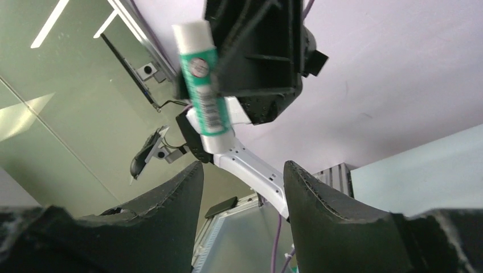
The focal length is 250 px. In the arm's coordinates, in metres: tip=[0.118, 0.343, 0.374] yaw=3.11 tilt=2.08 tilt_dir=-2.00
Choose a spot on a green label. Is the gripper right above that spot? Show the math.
Green label: pixel (204, 85)
Going straight down, the gripper lands at: (242, 165)
Error right in the image ≈ 0.011 m (as if seen from straight overhead; perspective puts the point's pixel left of the landing spot)
Error up in the image ≈ -0.011 m (as if seen from straight overhead; perspective puts the point's pixel above the landing spot)
Image right, in the arm's axes = (cos(yaw), sin(yaw)) = (cos(3.11), sin(3.11)) = (-1.000, 0.032)
Image up, in the arm's axes = (-sin(yaw), cos(yaw)) = (-0.032, -1.000)
Move = error right × image right + error up × image up = 0.011 × (-1.000, 0.032) + (-0.011) × (-0.032, -1.000) = (-0.011, 0.011) m
Goal = tip + move = (0.118, 0.343) + (-0.011, 0.011) = (0.107, 0.354) m
Length of the move = √((-0.011)² + 0.011²) = 0.016 m
Lined up (within 0.02 m)? 0.016 < 0.02, so yes
